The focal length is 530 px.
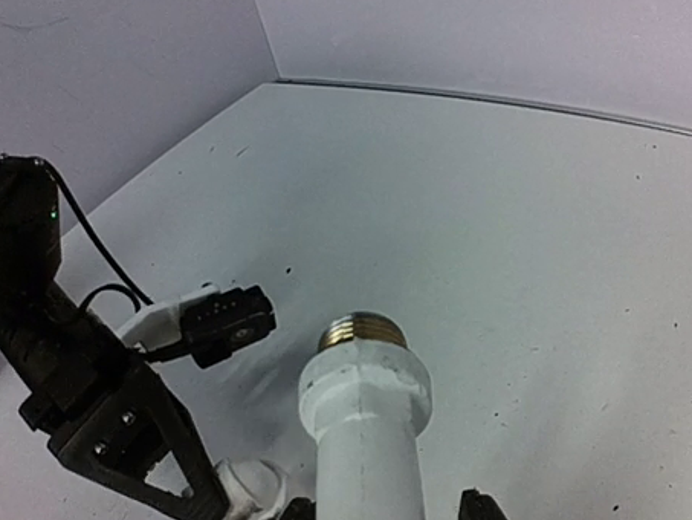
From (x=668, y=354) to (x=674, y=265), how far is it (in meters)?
0.089

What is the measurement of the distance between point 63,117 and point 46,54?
91 mm

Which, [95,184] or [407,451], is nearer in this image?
[407,451]

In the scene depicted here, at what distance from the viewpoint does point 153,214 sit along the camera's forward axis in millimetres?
631

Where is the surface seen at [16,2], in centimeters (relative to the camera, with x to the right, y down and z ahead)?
(-43.6, -32.9, 53.9)

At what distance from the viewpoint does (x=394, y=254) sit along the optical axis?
458 millimetres

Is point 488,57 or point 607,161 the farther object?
point 488,57

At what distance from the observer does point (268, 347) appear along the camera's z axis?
41.7 centimetres

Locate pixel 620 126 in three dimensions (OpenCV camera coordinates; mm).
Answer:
(304, -150, 517)

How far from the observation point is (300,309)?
44.0 cm

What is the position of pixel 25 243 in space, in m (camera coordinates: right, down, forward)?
(-0.171, -0.008, 0.246)

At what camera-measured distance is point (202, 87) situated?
809mm

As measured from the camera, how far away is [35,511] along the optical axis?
34.6 cm

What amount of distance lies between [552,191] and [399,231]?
149 mm

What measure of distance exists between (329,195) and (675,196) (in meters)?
0.349

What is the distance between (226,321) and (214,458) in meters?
0.127

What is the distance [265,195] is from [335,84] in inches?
12.57

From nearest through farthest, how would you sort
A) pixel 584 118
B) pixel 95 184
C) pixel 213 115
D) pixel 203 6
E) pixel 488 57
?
1. pixel 584 118
2. pixel 488 57
3. pixel 95 184
4. pixel 203 6
5. pixel 213 115

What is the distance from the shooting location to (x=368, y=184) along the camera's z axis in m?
0.553

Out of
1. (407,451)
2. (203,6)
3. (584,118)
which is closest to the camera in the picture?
(407,451)

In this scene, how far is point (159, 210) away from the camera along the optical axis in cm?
63.9

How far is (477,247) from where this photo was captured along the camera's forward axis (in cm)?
43.9

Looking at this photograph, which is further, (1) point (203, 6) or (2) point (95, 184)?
(1) point (203, 6)
